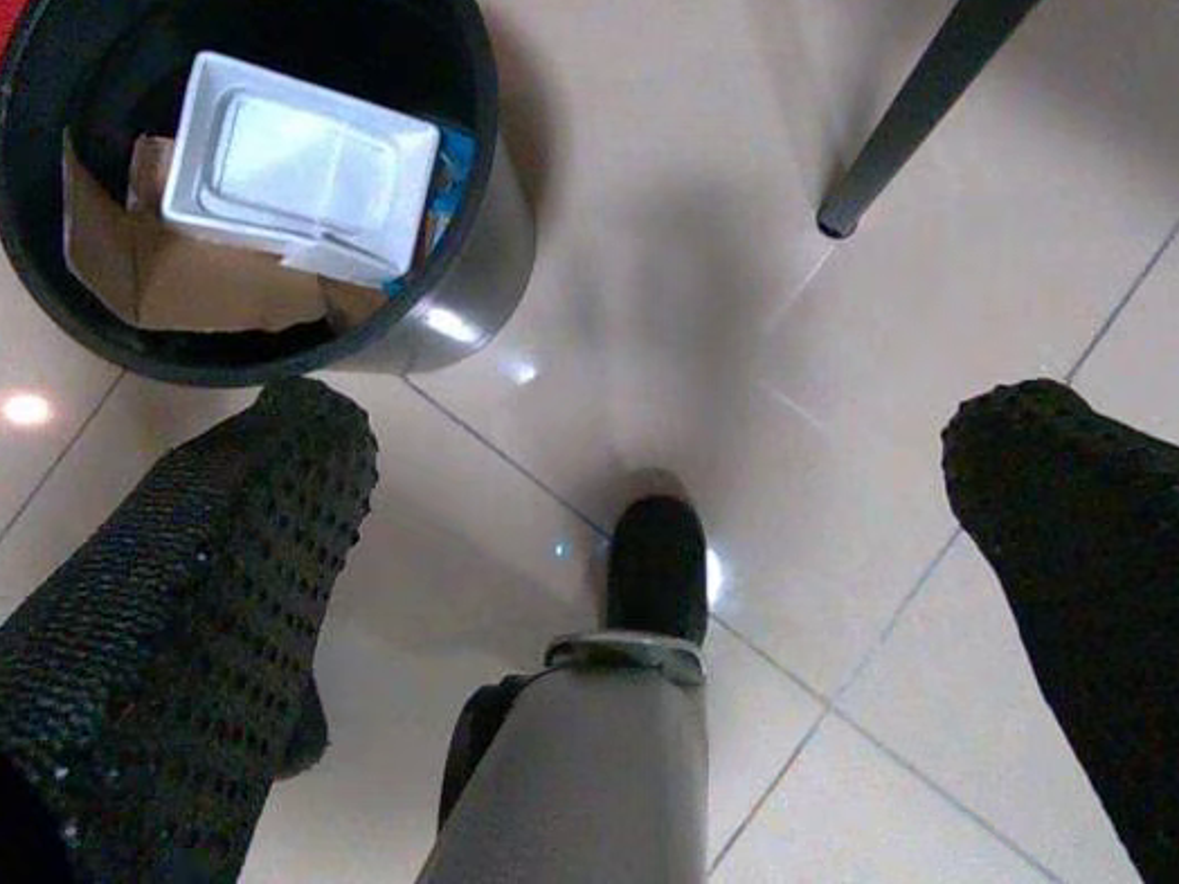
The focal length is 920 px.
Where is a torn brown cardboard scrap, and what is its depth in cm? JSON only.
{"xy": [163, 277], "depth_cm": 51.4}
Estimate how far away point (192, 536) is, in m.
0.07
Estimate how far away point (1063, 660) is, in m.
0.08
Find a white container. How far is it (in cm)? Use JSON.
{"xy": [307, 174], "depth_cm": 55.4}
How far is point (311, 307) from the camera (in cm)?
58.0
